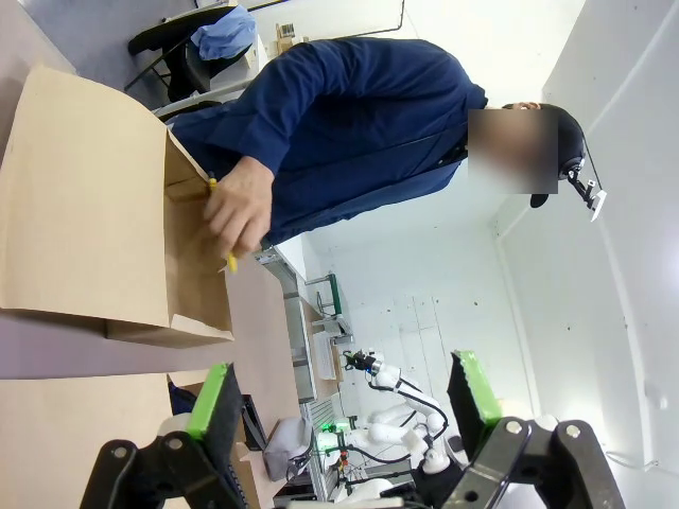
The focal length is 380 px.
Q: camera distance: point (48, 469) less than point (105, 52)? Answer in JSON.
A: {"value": true}
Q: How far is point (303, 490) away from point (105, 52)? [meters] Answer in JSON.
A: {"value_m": 2.43}
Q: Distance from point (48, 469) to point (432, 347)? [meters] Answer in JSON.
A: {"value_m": 3.47}
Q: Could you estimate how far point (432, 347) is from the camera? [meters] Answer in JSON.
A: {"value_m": 3.41}
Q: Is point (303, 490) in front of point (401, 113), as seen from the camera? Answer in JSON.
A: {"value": false}
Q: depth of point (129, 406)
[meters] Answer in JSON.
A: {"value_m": 0.27}
